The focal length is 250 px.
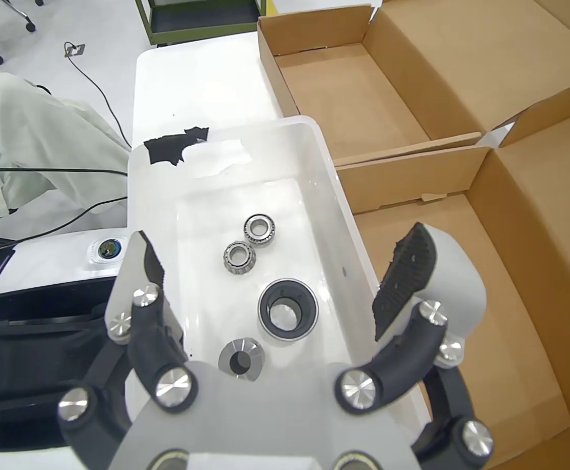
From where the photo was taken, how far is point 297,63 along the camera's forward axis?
0.420m

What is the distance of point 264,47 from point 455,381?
45.1cm

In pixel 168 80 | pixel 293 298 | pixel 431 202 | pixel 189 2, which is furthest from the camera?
pixel 189 2

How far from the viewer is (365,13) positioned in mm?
396

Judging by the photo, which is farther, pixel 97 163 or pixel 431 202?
pixel 97 163

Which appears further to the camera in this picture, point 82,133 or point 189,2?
point 189,2

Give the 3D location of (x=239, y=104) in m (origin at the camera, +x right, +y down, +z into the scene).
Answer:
(-0.078, -0.215, 0.389)

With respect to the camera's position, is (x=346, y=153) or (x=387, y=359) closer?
(x=387, y=359)

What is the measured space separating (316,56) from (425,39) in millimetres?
183

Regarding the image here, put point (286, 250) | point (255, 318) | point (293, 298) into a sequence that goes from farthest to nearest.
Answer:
point (286, 250), point (255, 318), point (293, 298)

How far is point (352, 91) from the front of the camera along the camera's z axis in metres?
0.396

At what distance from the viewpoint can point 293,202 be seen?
1.057 ft

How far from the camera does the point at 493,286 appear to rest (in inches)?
11.07

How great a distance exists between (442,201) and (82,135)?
69.8cm

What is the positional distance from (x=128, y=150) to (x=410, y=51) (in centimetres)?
67.1

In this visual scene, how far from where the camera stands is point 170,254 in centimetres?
29.5

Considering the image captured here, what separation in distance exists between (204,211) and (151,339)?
260 mm

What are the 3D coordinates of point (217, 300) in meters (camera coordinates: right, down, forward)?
(-0.077, 0.074, 0.278)

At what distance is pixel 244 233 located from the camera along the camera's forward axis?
0.291 m

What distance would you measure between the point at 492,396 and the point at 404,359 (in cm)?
28.0

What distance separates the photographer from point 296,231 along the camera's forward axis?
30.8 centimetres

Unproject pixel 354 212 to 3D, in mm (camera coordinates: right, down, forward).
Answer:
(85, -27, 307)

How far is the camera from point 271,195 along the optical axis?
0.326m
